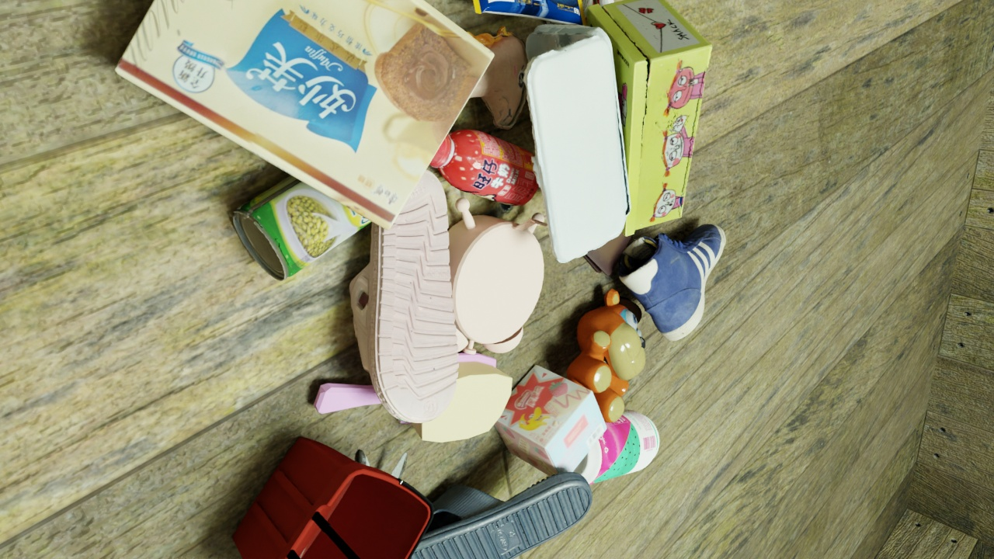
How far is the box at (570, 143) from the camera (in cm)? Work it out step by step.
Opposite edges: (552, 23), (582, 257)
Physical size across the view ≈ 23.1 cm
Apparent size = sqrt((582 - 552)^2 + (257 - 23)^2) = 236 px
Focal length ≈ 710 px
Depth = focal length * physical size / apparent size = 710 * 23.1 / 236 = 69.5 cm
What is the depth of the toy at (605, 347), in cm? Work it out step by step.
Opposite edges: (613, 289), (607, 422)
Physical size across the view ≈ 17.1 cm
Apparent size = sqrt((613 - 607)^2 + (422 - 289)^2) = 133 px
Depth = focal length * physical size / apparent size = 710 * 17.1 / 133 = 91.3 cm
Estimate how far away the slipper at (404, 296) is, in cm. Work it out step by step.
Opposite edges: (421, 176), (439, 415)
Physical size across the view ≈ 22.6 cm
Apparent size = sqrt((439 - 421)^2 + (415 - 176)^2) = 240 px
Depth = focal length * physical size / apparent size = 710 * 22.6 / 240 = 66.9 cm
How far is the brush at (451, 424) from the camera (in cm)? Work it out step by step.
Opposite edges: (318, 412), (504, 372)
Physical size across the view ≈ 19.4 cm
Apparent size = sqrt((504 - 318)^2 + (412 - 372)^2) = 190 px
Depth = focal length * physical size / apparent size = 710 * 19.4 / 190 = 72.5 cm
